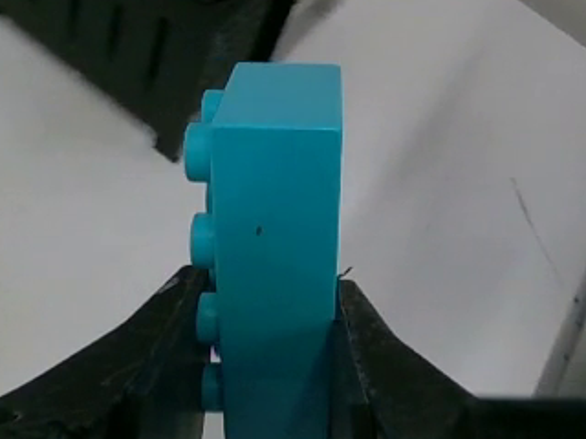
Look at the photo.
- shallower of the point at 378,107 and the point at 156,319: the point at 156,319
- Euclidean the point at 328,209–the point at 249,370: 1.1 inches
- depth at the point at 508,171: 22.9 inches
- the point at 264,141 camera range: 4.3 inches
